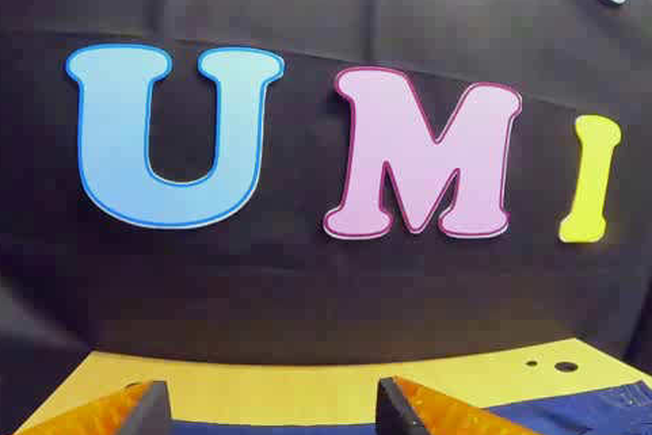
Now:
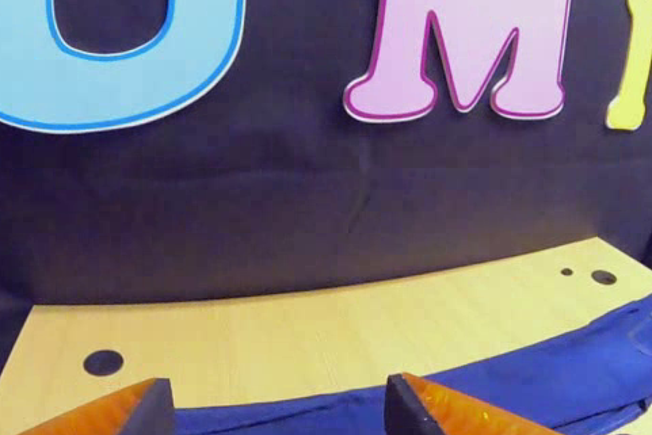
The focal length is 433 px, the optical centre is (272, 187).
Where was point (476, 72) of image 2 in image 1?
[424, 204]
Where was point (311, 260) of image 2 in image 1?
[302, 336]
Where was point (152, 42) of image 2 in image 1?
[204, 178]
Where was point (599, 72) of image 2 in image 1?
[550, 194]
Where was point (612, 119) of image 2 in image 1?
[565, 234]
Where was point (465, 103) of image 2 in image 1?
[416, 227]
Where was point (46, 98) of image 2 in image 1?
[139, 204]
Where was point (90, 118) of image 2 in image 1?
[164, 220]
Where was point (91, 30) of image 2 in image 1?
[168, 165]
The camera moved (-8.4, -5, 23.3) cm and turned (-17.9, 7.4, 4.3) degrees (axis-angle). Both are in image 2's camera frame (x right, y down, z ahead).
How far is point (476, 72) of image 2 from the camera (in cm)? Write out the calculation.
Same point in image 1: (424, 204)
Lens distortion: too large to triangulate
Estimated depth ≈ 46.3 cm
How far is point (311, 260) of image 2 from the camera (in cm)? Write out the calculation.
Same point in image 1: (302, 336)
Lens distortion: too large to triangulate
Estimated depth ≈ 57.0 cm
